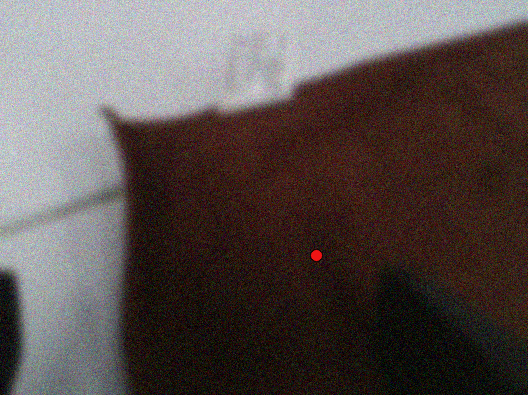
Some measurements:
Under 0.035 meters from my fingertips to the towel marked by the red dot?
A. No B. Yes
A.
